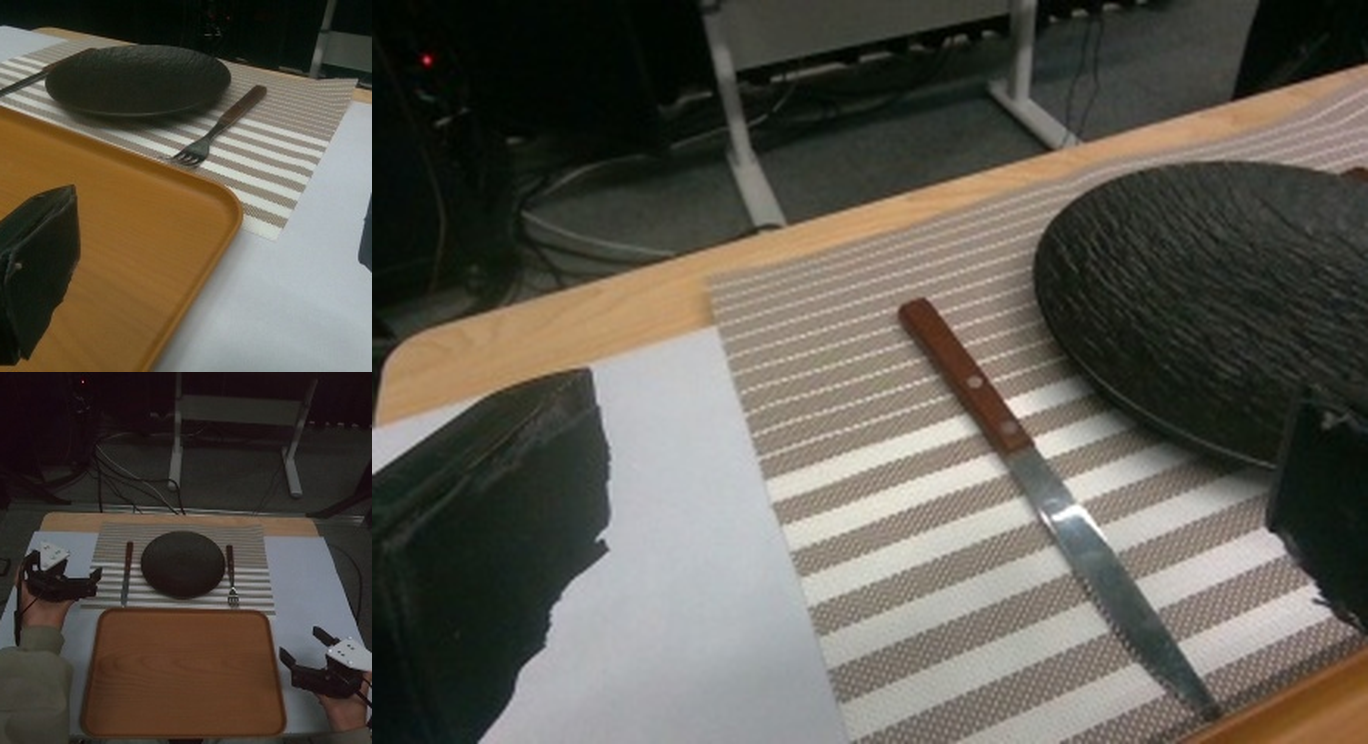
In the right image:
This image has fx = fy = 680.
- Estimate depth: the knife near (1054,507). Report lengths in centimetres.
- 24.3 centimetres
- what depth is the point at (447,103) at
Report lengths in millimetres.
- 1474 millimetres
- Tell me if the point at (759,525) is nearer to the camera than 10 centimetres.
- nope
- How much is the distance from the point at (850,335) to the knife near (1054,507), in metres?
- 0.128 metres
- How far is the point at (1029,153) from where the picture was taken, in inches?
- 67.6 inches
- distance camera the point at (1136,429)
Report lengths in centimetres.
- 27.0 centimetres
